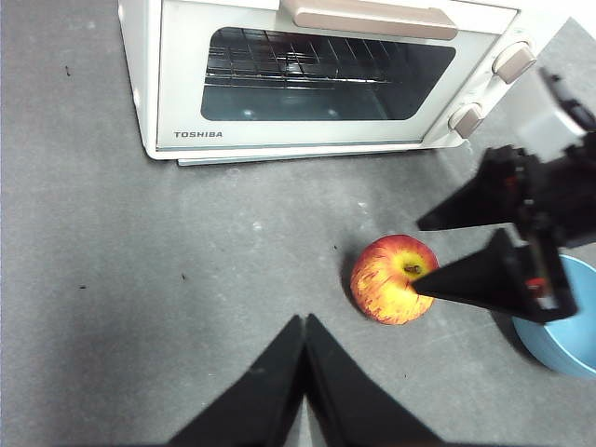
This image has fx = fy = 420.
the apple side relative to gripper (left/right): right
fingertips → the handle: 23 cm
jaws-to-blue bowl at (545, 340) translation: right: 21 cm, down: 16 cm, forward: 21 cm
